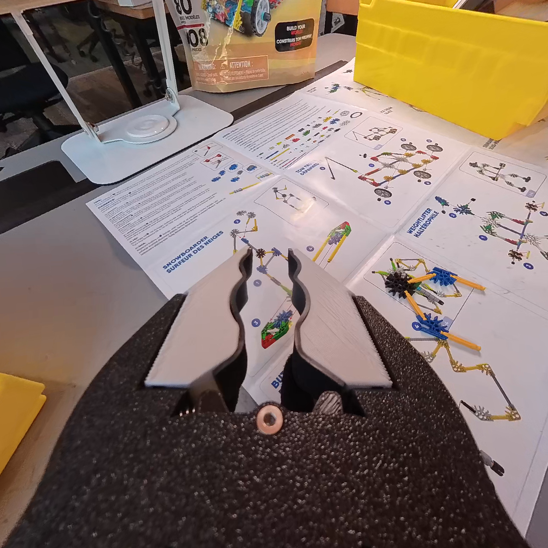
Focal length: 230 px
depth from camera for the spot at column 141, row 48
139.6 centimeters
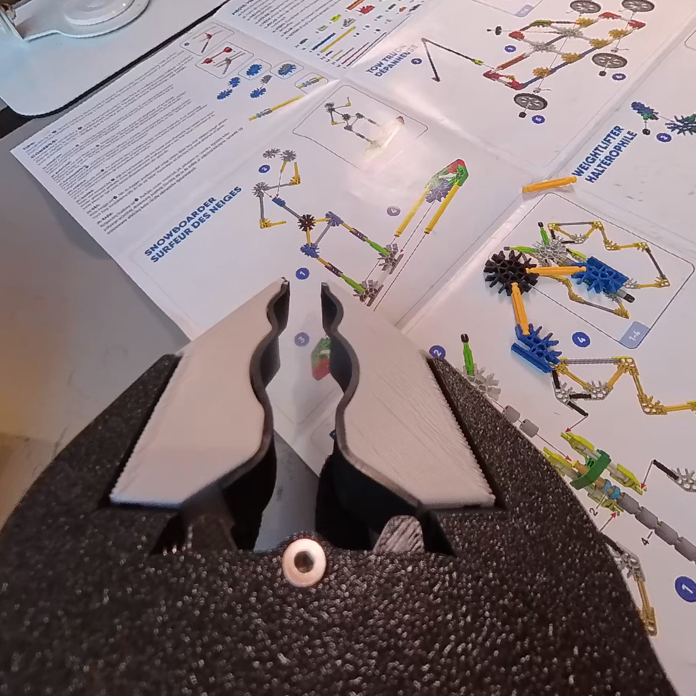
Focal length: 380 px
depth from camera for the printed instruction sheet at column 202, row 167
21.6 centimeters
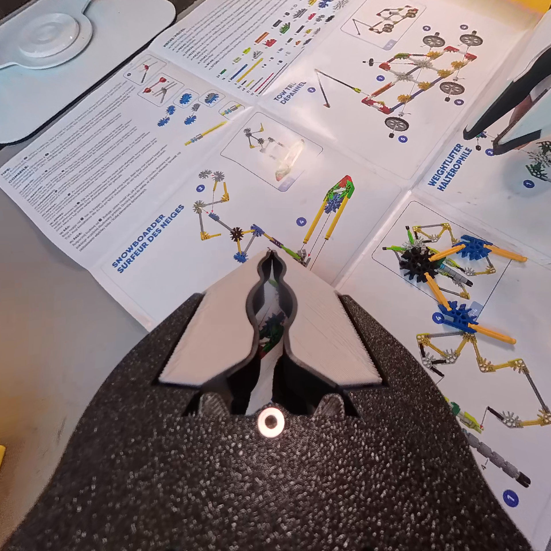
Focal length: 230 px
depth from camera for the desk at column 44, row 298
16.1 centimeters
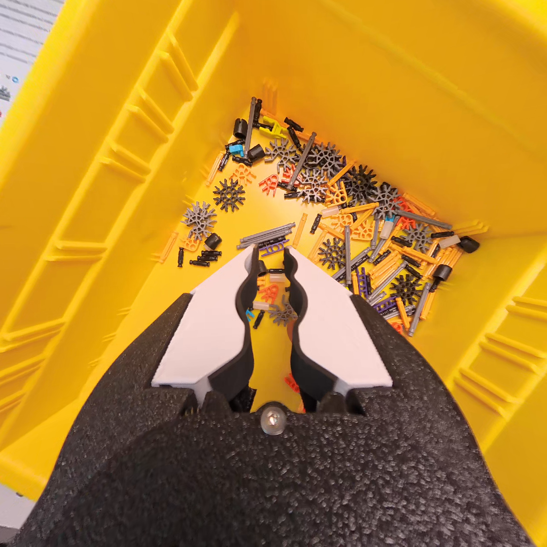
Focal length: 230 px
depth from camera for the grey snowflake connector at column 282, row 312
16.8 centimeters
